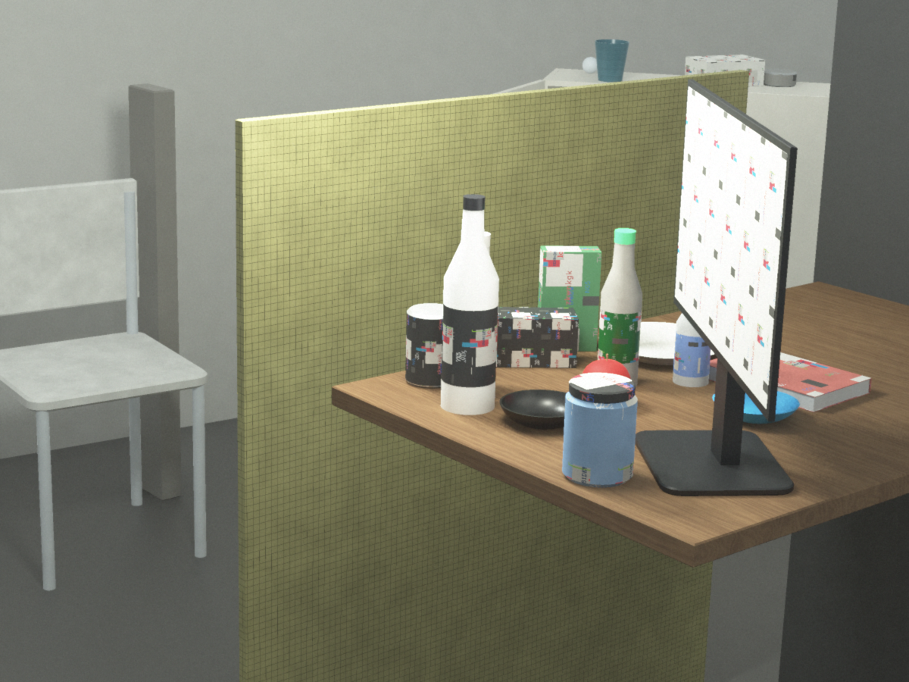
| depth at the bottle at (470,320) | 243 cm |
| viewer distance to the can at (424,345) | 256 cm |
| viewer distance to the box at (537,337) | 268 cm |
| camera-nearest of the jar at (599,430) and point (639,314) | The jar at (599,430) |
